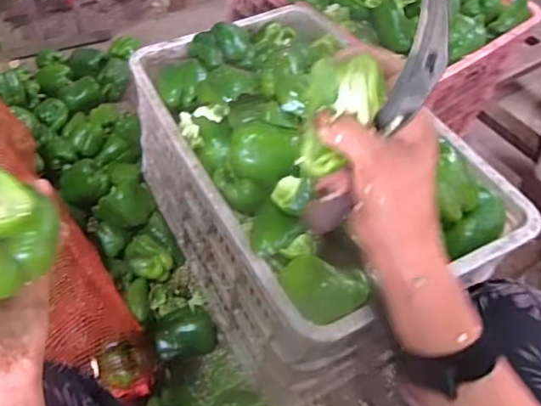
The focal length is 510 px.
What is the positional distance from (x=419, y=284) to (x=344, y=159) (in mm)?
95

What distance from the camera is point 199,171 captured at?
643 mm

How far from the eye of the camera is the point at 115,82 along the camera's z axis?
1.143 metres

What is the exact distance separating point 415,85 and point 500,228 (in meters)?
0.383

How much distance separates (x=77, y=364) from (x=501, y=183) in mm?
632

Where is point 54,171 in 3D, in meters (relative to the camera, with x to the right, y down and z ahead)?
(-0.436, -0.061, 0.981)

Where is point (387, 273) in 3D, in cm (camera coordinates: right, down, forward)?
(7.7, 4.4, 39.2)

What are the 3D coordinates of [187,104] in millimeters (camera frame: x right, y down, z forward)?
(-119, -141, 707)

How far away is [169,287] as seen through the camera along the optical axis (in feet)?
3.131

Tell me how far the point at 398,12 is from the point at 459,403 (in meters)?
0.631

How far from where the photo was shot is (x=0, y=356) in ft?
0.982

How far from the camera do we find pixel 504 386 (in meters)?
0.396

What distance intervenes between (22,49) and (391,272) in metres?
1.261

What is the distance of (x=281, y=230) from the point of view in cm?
60.4

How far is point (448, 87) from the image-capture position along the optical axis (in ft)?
2.869

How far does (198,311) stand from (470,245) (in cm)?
43.8

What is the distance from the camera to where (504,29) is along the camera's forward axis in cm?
90.8

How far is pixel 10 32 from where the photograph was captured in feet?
4.266
